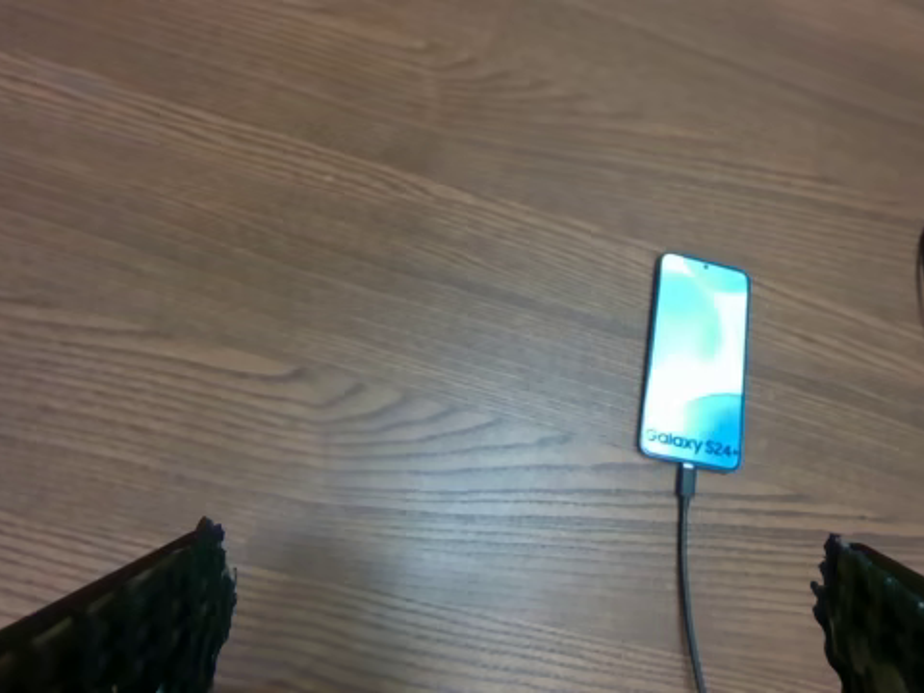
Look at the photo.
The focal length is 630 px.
forward gripper travel left to the phone @ (703, 289): 0.374 meters
the phone @ (703, 289) lateral position vs fingertips: 0.130 meters to the right
